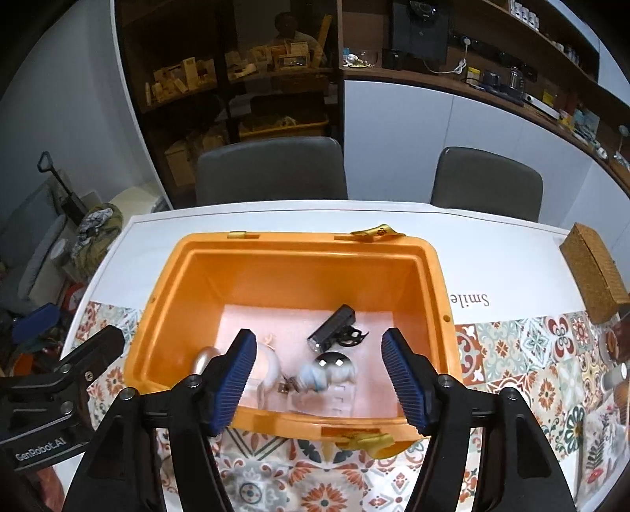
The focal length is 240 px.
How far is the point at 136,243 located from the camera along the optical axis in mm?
489

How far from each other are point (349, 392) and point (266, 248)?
0.613 feet

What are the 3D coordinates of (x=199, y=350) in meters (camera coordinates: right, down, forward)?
(-0.149, 0.099, 0.268)

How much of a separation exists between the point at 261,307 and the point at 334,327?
0.12 metres

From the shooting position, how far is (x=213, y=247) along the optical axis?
0.27 meters

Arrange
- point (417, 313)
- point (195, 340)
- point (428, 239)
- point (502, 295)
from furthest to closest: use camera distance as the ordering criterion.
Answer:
1. point (428, 239)
2. point (502, 295)
3. point (195, 340)
4. point (417, 313)

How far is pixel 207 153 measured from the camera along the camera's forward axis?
1.668 ft

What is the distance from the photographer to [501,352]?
29.3 centimetres

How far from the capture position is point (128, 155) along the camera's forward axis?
1.07 metres

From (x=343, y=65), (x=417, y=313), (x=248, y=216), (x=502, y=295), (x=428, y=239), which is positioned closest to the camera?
(x=417, y=313)

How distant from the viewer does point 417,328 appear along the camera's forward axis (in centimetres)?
22.9

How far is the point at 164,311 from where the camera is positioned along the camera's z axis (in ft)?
0.71

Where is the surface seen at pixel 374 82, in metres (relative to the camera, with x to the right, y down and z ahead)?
(0.178, -0.600, 0.586)

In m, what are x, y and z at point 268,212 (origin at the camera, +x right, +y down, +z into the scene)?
(-0.110, -0.130, 0.516)

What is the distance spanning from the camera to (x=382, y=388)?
276 millimetres

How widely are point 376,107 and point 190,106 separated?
0.99m

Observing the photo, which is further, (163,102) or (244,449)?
(163,102)

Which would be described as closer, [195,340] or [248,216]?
[195,340]

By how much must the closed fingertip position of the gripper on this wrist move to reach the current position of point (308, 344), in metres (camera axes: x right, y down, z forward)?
(-0.015, 0.061, 0.189)

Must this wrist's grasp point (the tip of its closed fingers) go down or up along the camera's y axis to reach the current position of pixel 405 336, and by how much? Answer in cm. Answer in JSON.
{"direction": "down", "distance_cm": 4.1}

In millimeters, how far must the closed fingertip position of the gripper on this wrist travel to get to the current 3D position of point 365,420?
78

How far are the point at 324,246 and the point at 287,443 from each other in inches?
9.61

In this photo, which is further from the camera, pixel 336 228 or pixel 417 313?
pixel 336 228

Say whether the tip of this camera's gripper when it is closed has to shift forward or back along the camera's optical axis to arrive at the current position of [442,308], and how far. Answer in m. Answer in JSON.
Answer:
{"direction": "forward", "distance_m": 0.064}

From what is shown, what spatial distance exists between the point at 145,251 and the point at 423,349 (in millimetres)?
587

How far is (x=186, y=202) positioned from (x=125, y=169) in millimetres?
713

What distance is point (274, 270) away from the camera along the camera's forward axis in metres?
0.28
